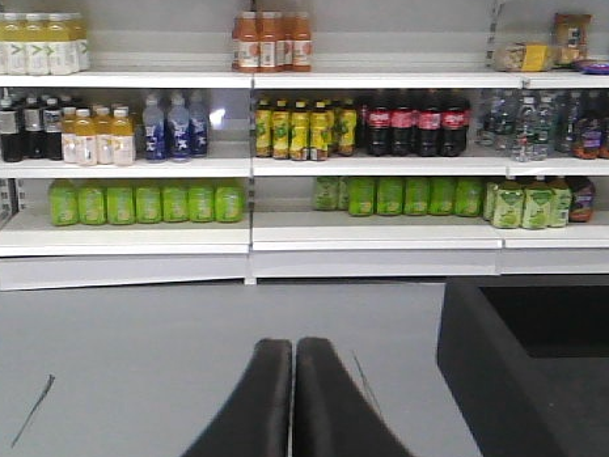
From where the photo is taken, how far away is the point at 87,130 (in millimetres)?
2116

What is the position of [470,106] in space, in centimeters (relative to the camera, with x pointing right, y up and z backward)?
(59.9, 44.1, -236.2)

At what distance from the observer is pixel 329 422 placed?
0.285 ft

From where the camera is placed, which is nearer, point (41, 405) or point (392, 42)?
point (41, 405)

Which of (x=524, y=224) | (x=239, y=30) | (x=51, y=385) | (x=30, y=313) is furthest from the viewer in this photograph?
(x=524, y=224)

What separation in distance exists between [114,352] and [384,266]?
96.1 cm

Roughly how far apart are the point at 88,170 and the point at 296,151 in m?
0.700

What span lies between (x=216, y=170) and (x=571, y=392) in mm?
1719

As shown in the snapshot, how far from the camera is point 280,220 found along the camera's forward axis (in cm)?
242.6

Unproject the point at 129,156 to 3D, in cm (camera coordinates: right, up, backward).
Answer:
(-58.7, 24.1, -215.8)

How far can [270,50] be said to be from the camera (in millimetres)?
2166

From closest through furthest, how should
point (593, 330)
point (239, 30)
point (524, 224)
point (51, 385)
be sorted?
point (593, 330) → point (51, 385) → point (239, 30) → point (524, 224)

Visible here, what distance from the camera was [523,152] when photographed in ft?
7.520

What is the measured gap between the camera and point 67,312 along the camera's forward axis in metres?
2.073

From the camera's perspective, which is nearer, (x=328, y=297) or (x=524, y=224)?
(x=328, y=297)

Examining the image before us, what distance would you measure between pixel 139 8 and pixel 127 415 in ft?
4.635

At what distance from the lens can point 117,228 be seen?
2328 millimetres

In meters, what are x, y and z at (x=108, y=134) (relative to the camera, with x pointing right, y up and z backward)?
(-0.647, 0.310, -2.123)

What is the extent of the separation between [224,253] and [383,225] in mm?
602

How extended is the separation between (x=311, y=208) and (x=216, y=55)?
68.0 centimetres

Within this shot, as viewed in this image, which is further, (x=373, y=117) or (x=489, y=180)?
(x=489, y=180)

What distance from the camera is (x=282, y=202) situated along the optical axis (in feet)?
8.445

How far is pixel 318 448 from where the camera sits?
0.267 ft
